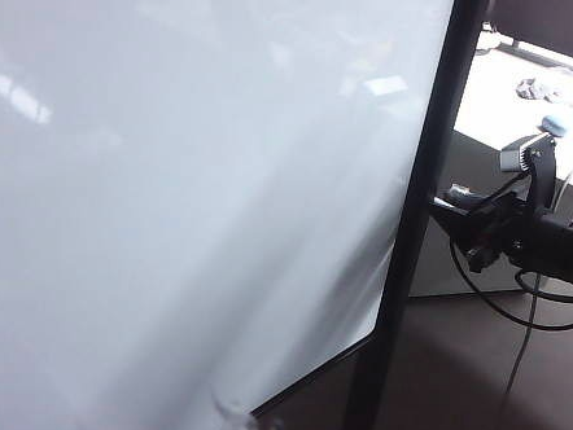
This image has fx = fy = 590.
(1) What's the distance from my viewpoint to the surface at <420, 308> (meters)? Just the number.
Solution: 1.85
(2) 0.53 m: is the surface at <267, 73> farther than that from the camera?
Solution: no
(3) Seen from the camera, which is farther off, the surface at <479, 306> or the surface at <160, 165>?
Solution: surface at <479, 306>
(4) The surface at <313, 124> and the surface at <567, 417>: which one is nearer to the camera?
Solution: surface at <313, 124>
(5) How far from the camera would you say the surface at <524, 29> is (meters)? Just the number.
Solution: 1.63
